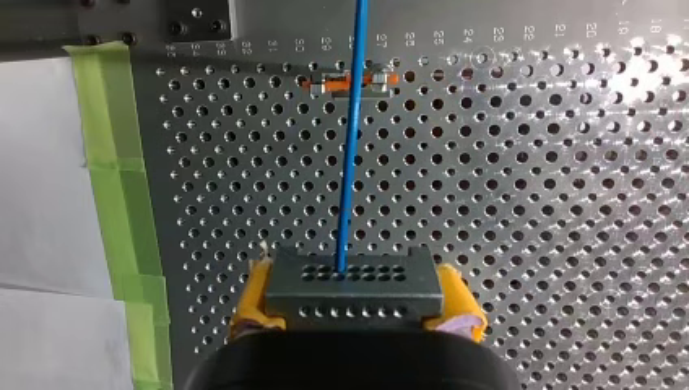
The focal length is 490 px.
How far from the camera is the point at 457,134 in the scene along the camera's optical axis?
0.357m

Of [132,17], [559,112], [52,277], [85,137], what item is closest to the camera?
[559,112]

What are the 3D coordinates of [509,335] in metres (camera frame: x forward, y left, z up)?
(0.395, -0.131, -0.102)

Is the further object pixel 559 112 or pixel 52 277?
pixel 52 277

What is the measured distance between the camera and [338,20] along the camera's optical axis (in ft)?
1.143

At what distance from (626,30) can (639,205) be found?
0.122 meters

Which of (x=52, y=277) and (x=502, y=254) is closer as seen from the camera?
(x=502, y=254)

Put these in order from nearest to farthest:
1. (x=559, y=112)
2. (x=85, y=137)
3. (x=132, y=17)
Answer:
(x=559, y=112), (x=132, y=17), (x=85, y=137)

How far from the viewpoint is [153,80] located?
380 millimetres

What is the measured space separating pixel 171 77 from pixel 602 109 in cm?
31.5

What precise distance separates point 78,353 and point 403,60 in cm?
40.0

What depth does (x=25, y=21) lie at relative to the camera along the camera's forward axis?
1.276 ft

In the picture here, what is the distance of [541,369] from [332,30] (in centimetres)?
31.3

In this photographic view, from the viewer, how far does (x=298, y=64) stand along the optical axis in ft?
1.183

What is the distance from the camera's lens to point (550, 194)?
360mm

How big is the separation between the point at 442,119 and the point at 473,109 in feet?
0.074

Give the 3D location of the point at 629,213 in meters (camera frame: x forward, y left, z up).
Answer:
(0.356, -0.205, -0.004)

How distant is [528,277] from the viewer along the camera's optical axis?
380mm

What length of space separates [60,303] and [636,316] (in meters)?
0.490

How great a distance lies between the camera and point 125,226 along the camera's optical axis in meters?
0.418

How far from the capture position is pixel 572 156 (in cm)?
35.1

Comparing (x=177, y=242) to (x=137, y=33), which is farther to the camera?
(x=177, y=242)

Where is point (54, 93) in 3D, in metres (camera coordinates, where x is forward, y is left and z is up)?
(0.395, 0.235, 0.093)
